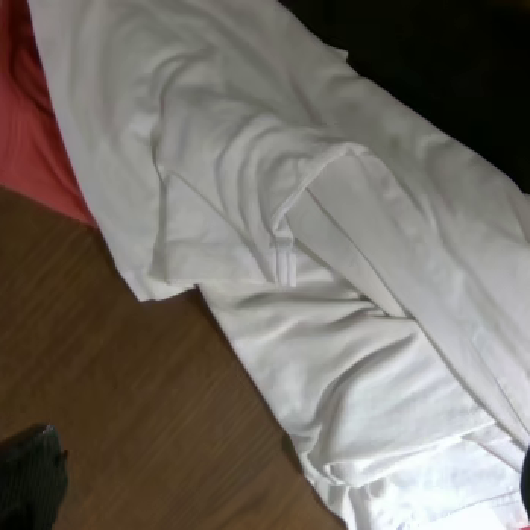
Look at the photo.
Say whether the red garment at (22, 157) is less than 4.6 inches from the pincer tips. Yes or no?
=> No.
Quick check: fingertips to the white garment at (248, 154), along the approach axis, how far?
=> ~20.5 centimeters.
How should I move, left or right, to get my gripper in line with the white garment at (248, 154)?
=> Left.
